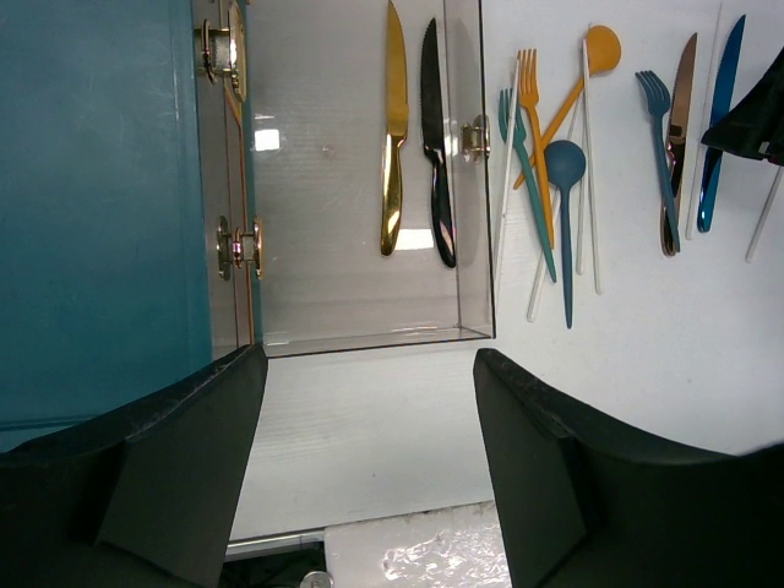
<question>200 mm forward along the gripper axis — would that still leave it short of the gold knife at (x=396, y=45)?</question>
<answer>yep</answer>
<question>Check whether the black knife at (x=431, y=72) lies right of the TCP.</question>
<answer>yep</answer>
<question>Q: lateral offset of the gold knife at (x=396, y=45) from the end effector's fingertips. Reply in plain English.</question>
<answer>Looks like 12 mm to the right.</answer>
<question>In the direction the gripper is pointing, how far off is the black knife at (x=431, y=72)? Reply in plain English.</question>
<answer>Still 339 mm.</answer>
